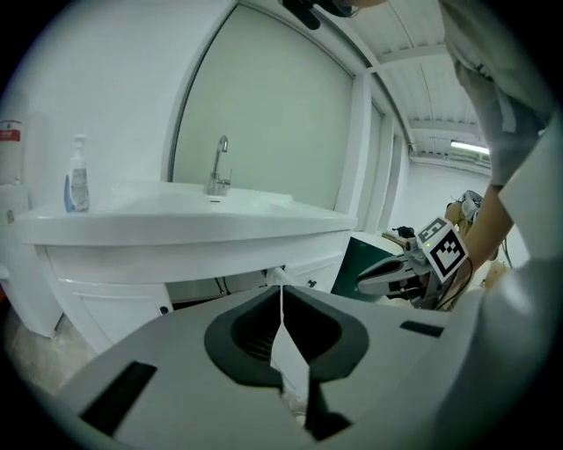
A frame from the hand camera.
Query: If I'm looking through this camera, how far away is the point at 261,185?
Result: Close to 0.913 m.
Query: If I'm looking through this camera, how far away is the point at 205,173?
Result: Close to 0.692 m.
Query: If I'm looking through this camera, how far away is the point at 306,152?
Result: Close to 1.031 m.
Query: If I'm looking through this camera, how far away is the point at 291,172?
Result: Close to 1.014 m.
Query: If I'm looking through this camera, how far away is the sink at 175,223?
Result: Close to 0.176 m.
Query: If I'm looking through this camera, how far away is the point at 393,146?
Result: Close to 1.935 m.
